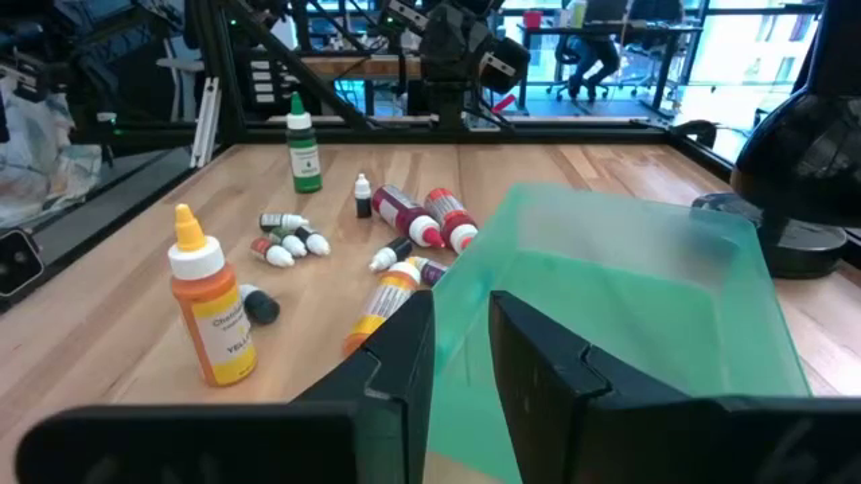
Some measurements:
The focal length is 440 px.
- To get to the red-labelled bottle at column 398, row 209, must the yellow bottle at column 205, row 288 move right or left in the picture?
- Right.
- Say whether the yellow bottle at column 205, row 288 appears up or down from the red-labelled bottle at column 398, row 209 in the image.
- Down.
- quick depth q: does the yellow bottle at column 205, row 288 need to go farther from the cam or closer to the cam to get to the green container at column 643, row 270?
- Farther.
- Would the fingers be to the left of the green container at column 643, row 270 in this picture?
- Yes.
- After the gripper moves 6 inches in its pointing direction, are the fingertips short of the point level with the red-labelled bottle at column 398, row 209?
- Yes.
